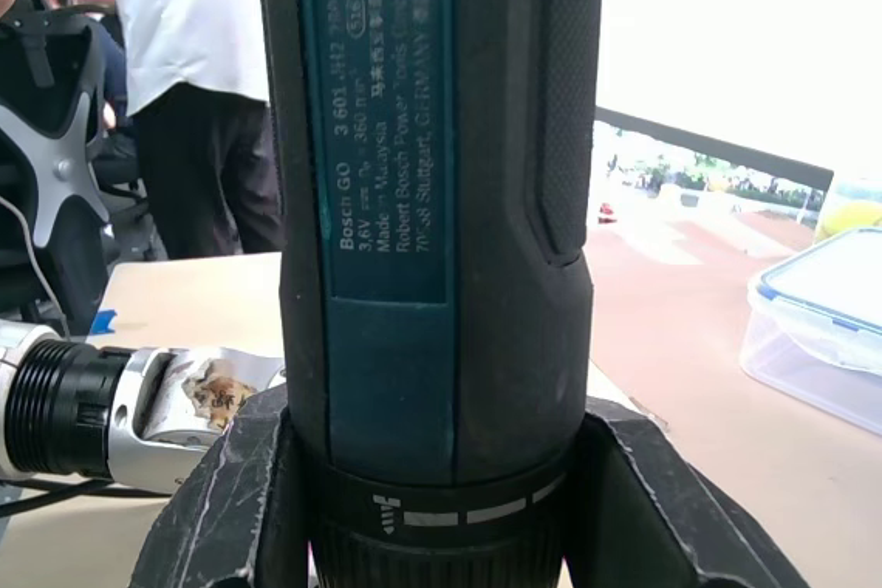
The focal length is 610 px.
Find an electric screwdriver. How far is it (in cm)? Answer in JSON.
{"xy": [434, 87], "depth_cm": 5.7}
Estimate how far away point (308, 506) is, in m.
0.082
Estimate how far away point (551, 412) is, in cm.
7.0
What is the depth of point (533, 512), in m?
0.075
